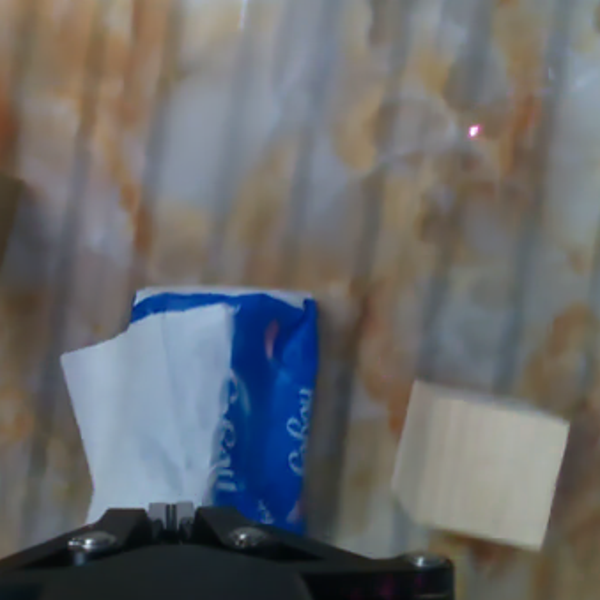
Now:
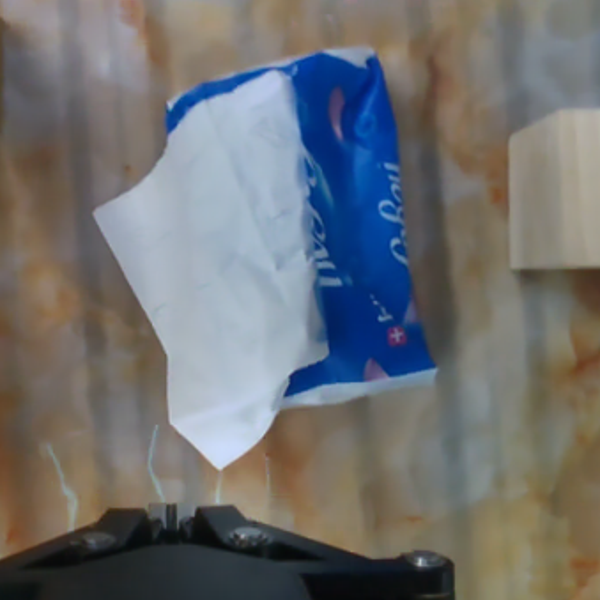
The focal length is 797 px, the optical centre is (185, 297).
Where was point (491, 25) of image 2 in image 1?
[422, 283]
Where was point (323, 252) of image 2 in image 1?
[226, 461]
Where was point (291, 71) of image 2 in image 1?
[236, 304]
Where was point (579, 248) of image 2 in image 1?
[431, 508]
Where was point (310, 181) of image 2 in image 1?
[231, 398]
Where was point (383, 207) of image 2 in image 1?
[290, 424]
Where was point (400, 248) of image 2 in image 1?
[297, 460]
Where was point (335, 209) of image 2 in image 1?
[249, 419]
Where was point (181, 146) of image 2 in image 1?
[136, 338]
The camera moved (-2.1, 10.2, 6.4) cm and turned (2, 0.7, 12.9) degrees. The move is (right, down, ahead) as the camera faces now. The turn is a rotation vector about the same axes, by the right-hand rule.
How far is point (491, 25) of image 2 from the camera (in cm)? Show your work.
Match in image 1: (422, 283)
Lens distortion: small
With the camera's turn undone = (422, 283) rotated by (-2, -0.7, -12.9) degrees = (405, 259)
Shift in y = 259 - 25 = 234 px
Pixels from centre = 259 - 297 = -38 px
Depth = (focal length * move down - pixels from centre * move ahead) / shift = (797 * 10.2 - (-38) * 6.4) / 234 = (8129.4 - (-243.2)) / 234 = 8372.6 / 234 = 35.8 cm
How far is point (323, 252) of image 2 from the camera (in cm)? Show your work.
Match in image 1: (226, 461)
Lens distortion: small
With the camera's turn undone = (226, 461) rotated by (-2, -0.7, -12.9) degrees = (256, 477)
Shift in y = 477 - 252 = 225 px
Pixels from centre = 477 - 297 = 180 px
Depth = (focal length * move down - pixels from centre * move ahead) / shift = (797 * 10.2 - 180 * 6.4) / 225 = (8129.4 - 1152) / 225 = 6977.4 / 225 = 31.0 cm
